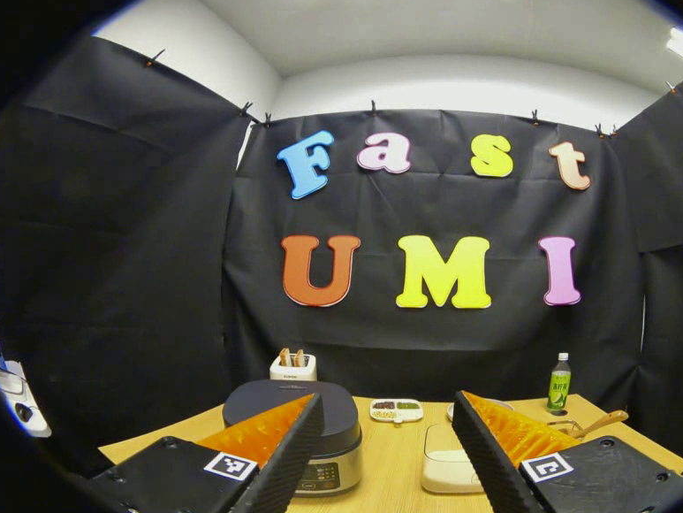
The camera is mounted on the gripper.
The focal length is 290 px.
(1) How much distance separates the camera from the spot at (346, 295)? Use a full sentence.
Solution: From the lens, the spot at (346, 295) is about 1.034 m away.
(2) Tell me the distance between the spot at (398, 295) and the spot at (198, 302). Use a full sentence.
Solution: A straight line from the spot at (398, 295) to the spot at (198, 302) would be 0.773 m long.
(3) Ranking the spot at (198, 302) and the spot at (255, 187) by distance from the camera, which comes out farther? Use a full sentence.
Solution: Seen from the camera, of the spot at (198, 302) and the spot at (255, 187) the further one is the spot at (255, 187).
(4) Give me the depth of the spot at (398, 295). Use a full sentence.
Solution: Seen from the camera, the spot at (398, 295) lies at a depth of 0.990 m.
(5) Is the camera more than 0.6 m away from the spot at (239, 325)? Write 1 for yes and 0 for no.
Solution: 1
